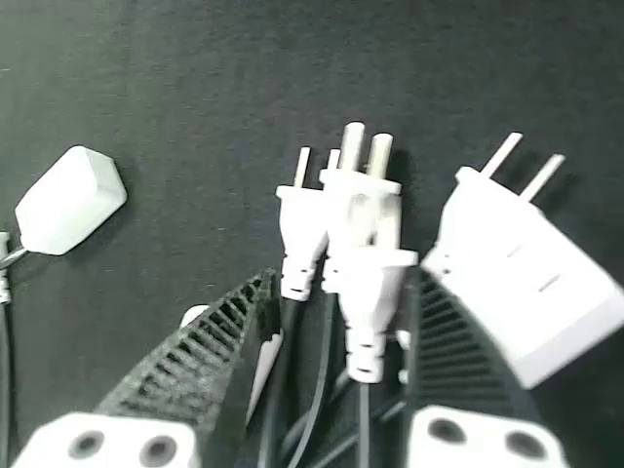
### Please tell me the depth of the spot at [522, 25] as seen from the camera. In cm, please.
around 13.0 centimetres

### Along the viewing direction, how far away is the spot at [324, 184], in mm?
around 152 millimetres

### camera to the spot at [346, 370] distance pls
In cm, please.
around 13.8 centimetres

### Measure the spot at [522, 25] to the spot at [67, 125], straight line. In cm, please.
around 21.1 centimetres

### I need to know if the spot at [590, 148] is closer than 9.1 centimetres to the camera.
no

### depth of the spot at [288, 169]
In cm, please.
around 16.0 centimetres

